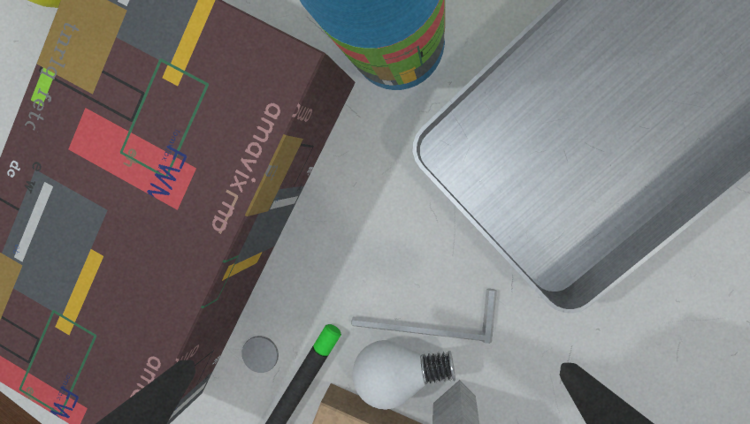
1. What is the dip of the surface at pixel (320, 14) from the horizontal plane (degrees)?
73
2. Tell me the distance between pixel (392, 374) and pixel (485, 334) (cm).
5
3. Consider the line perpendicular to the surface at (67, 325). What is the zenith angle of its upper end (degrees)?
0
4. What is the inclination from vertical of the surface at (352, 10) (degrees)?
18
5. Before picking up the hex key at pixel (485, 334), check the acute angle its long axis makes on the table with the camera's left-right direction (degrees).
4
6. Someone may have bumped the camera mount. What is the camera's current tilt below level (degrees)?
80
